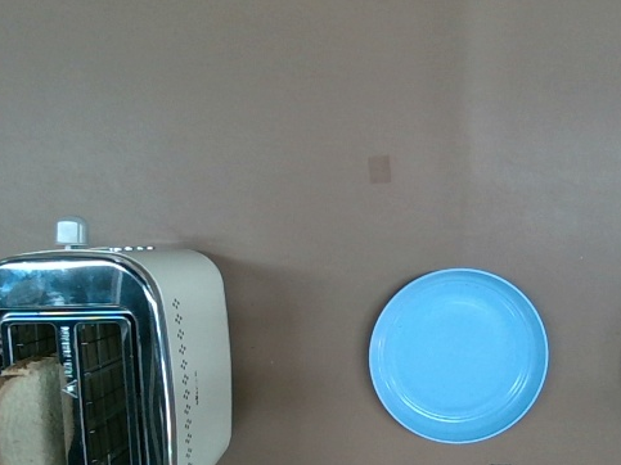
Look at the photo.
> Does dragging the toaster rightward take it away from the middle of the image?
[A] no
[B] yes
[A] no
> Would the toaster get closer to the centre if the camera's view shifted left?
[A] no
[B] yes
[B] yes
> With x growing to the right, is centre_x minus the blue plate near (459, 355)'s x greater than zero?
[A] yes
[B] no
[B] no
